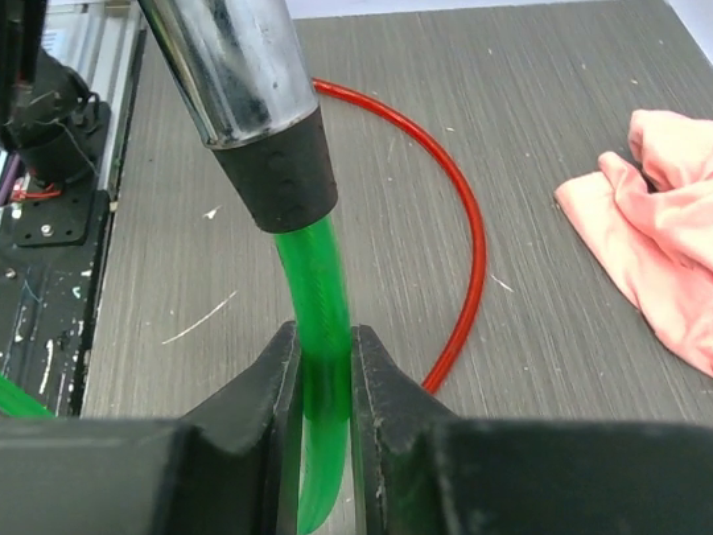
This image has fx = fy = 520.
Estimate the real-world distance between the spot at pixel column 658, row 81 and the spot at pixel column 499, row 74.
That's roughly 19.0cm.
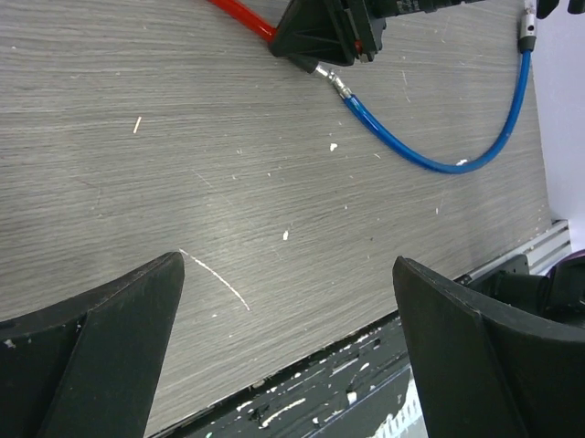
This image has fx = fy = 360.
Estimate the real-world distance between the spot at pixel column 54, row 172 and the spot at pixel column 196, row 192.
That's roughly 9.4cm.
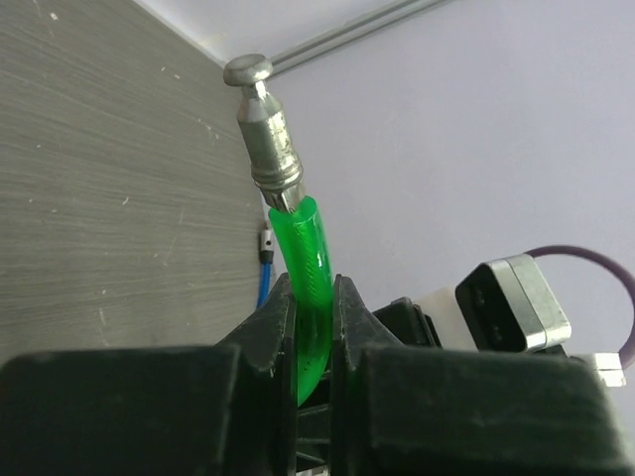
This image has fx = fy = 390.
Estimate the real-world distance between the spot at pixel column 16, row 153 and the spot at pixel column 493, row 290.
That's roughly 40.5cm.
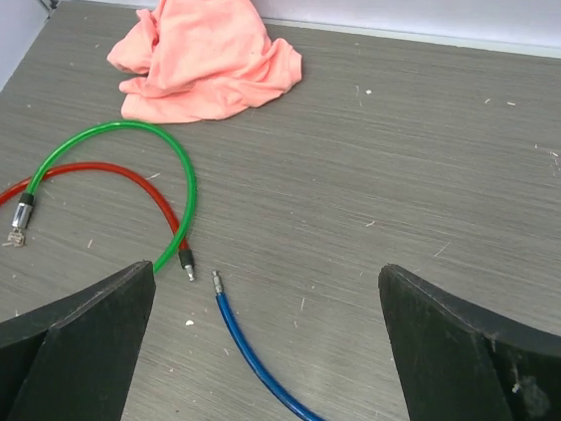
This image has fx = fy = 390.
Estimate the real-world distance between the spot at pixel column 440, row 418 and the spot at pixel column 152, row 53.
That's roughly 64.8cm.
